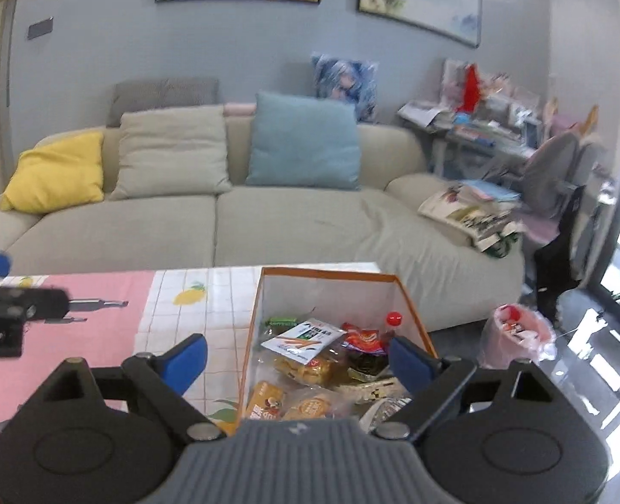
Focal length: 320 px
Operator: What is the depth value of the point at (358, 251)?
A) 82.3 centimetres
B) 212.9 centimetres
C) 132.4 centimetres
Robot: A)
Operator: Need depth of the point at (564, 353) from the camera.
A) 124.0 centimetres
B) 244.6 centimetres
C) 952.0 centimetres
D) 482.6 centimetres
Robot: A)
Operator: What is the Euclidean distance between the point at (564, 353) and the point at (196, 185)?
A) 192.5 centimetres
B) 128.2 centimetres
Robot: A)
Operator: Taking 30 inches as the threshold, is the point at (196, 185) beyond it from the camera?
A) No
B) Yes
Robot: B)
